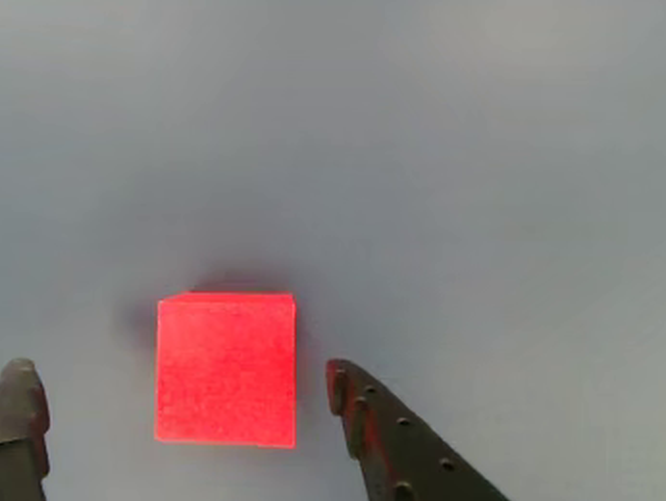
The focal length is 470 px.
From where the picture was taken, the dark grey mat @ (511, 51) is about 17 centimetres away.
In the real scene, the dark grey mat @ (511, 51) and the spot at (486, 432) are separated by 13 centimetres, point to point.
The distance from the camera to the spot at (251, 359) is 12 centimetres.
